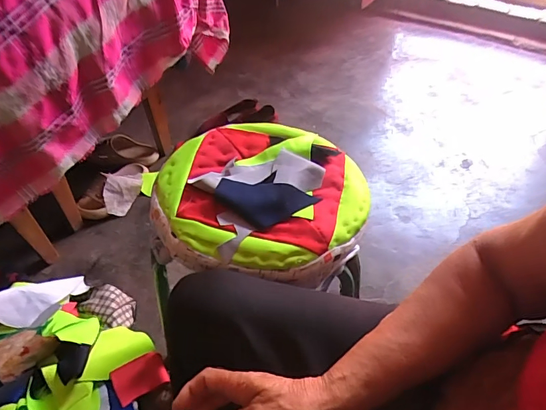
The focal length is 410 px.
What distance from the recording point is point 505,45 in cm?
179.3

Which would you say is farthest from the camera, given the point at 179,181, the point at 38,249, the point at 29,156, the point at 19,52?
the point at 38,249

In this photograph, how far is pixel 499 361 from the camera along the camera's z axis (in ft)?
1.168

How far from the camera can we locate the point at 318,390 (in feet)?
1.115

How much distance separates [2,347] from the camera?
0.718 meters

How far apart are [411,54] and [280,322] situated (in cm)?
178.4

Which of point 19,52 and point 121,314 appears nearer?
point 19,52

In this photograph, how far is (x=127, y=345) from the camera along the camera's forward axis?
0.766 meters

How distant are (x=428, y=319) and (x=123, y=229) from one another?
924 millimetres

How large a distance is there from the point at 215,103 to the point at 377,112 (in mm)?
621

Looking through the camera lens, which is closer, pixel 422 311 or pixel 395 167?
pixel 422 311

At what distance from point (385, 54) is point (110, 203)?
141.6cm

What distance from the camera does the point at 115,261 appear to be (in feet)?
3.366

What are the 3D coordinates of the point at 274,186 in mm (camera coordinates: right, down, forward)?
(3, -24, 537)

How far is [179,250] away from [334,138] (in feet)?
3.340

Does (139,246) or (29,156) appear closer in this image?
(29,156)

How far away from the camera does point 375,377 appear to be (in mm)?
346

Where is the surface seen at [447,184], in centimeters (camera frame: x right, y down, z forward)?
(50.9, -5.9, 121.1)

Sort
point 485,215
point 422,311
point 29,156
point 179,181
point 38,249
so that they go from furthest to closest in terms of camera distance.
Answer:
point 485,215
point 38,249
point 29,156
point 179,181
point 422,311

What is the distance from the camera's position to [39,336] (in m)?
0.697

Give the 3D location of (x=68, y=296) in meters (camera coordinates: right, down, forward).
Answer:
(-0.423, 0.188, 0.834)

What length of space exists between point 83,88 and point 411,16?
2029 millimetres

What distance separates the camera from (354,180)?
58.8 centimetres
